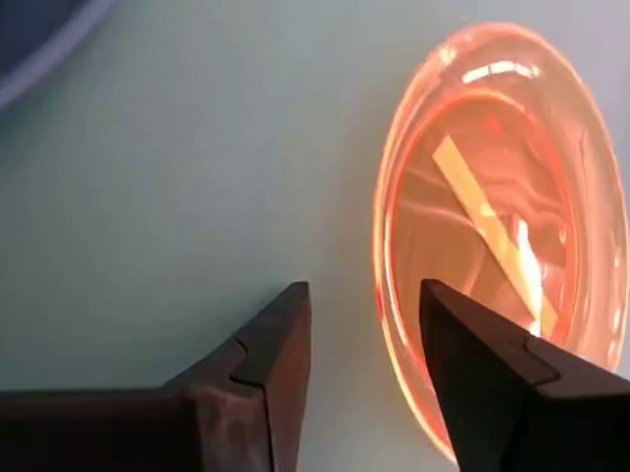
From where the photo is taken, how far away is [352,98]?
0.376 feet

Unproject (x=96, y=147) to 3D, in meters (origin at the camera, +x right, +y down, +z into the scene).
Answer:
(-0.040, -0.016, 0.078)

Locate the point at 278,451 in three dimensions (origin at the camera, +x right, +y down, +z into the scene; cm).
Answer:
(-0.6, 3.6, 7.1)

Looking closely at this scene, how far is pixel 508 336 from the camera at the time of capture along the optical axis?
0.240ft

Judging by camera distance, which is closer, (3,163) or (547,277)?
(3,163)

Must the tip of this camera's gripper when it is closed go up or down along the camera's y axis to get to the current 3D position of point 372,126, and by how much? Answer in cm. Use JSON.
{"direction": "up", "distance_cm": 4.9}

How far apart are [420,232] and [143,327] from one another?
0.266 ft

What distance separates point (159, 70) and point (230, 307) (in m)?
0.05

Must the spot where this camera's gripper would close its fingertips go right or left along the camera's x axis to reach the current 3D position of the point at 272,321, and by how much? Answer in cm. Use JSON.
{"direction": "left", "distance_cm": 1.9}

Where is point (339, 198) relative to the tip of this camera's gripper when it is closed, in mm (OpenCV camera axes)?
(-5, -28, 2)

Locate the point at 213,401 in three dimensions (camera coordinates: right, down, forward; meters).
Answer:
(-0.009, 0.015, 0.038)

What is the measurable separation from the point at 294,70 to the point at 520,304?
0.12m

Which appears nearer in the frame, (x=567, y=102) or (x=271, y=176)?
(x=271, y=176)

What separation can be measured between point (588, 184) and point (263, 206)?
0.538ft

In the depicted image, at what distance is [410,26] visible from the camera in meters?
0.13

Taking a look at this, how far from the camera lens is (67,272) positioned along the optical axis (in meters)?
0.07

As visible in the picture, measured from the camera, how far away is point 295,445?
88 millimetres

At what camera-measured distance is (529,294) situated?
0.523 ft

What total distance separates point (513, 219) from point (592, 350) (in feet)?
0.28

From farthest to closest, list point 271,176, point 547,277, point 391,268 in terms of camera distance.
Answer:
point 547,277, point 391,268, point 271,176

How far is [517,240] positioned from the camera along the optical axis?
15.6 cm

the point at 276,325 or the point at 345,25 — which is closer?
the point at 276,325

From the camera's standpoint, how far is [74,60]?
0.252 feet

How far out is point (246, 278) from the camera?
0.312 feet

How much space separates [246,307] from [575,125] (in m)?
0.17

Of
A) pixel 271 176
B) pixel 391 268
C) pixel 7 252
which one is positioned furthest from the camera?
pixel 391 268

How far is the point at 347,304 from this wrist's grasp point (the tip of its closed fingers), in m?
0.004
